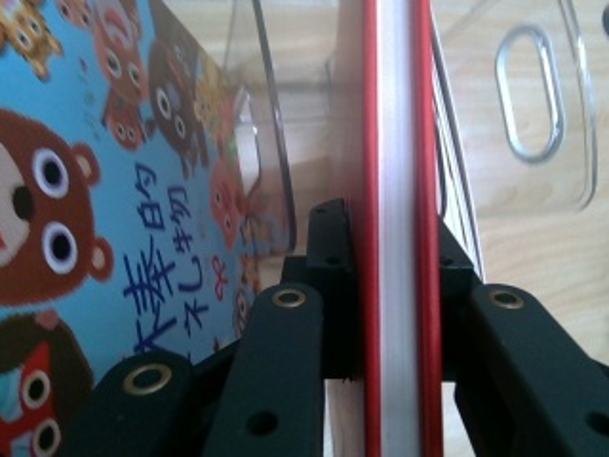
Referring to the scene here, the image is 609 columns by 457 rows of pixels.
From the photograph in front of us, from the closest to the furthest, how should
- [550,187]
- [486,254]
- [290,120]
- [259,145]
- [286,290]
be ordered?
[286,290] → [259,145] → [290,120] → [486,254] → [550,187]

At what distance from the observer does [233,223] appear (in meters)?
0.253

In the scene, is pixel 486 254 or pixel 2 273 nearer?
pixel 2 273

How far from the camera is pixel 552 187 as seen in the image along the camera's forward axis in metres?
0.381

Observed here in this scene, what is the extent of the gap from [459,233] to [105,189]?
15.8cm

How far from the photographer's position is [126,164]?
0.141 m

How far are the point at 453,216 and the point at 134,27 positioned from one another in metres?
0.163

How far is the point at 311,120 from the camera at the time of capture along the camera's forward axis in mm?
321

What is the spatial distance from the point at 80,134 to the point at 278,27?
0.243 m

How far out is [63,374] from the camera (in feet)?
0.323

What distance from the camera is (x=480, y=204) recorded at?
35.6cm

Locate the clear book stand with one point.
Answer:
(543, 105)

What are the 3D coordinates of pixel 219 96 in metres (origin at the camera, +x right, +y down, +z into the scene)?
(-0.054, -0.085, 0.270)

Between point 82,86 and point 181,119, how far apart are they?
0.074 m

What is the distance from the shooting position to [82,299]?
0.109 meters

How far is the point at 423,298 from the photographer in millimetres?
72

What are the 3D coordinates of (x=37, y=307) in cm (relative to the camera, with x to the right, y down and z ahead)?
(-5.9, 1.7, 9.4)

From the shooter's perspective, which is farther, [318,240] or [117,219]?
[117,219]
